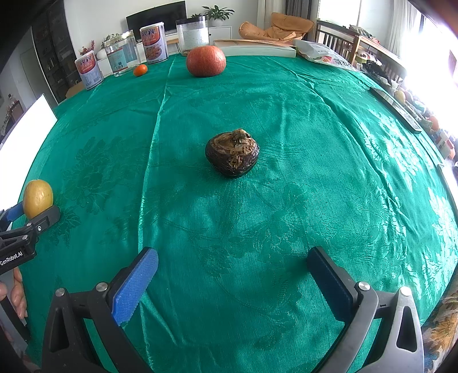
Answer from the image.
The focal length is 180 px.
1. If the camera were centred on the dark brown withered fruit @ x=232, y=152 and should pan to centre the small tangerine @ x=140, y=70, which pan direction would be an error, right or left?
right
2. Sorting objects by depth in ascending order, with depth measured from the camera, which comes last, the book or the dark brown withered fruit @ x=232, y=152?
the book
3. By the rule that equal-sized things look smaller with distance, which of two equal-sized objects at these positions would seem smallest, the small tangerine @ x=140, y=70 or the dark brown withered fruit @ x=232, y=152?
the small tangerine
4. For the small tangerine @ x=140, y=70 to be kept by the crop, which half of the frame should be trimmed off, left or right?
right
